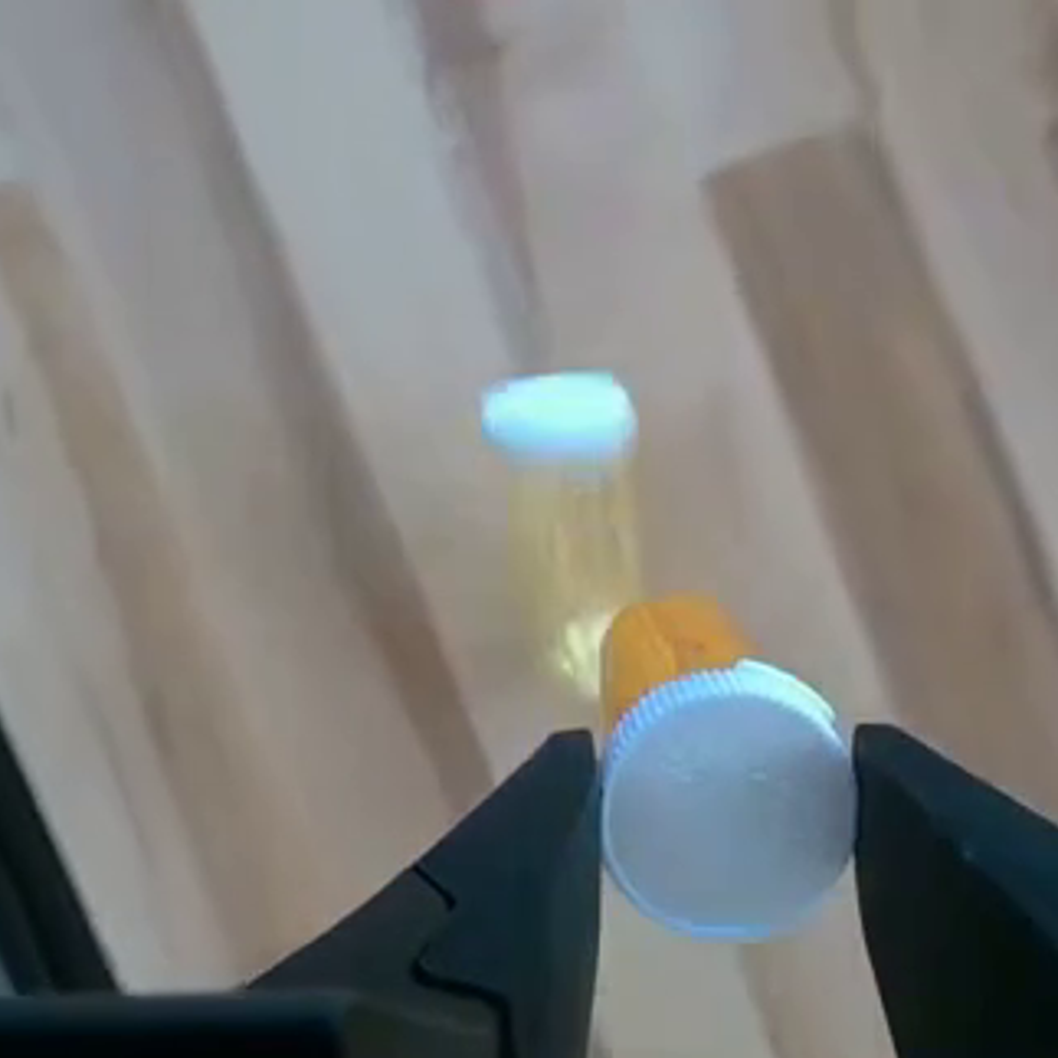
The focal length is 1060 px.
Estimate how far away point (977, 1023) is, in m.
0.073
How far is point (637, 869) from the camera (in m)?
0.101
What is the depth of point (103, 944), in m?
0.235
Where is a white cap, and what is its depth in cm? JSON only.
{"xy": [732, 797], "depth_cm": 10.1}
